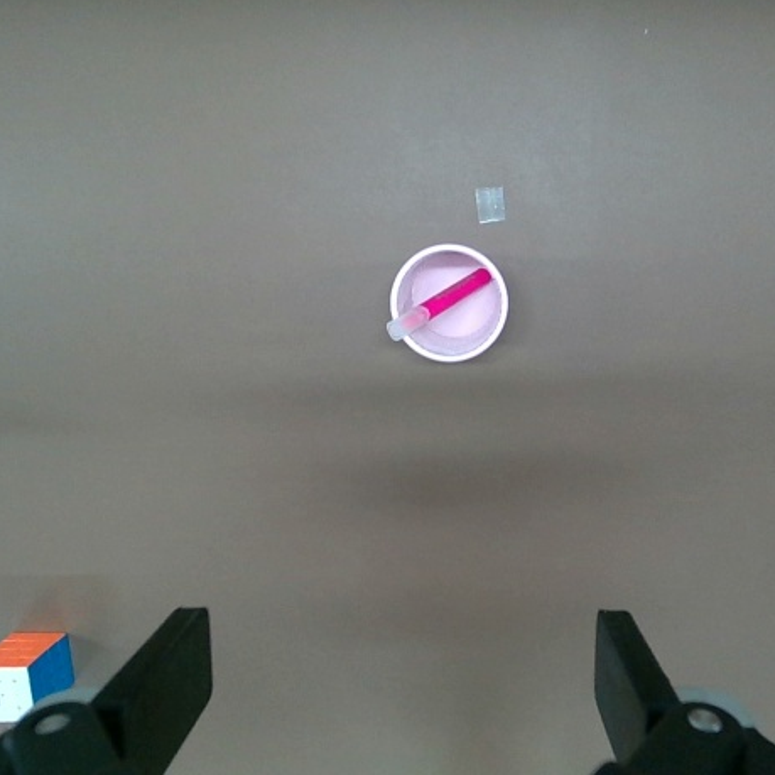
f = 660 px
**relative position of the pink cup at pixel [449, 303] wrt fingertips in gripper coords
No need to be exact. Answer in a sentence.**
Along the gripper's own axes, the pink cup at pixel [449, 303] is offset from the fingertips by 1 cm to the right, 9 cm up and 39 cm forward.

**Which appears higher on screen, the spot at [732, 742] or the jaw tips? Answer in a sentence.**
In the shot, the jaw tips appear higher than the spot at [732, 742].

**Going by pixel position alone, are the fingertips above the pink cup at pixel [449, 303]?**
No.

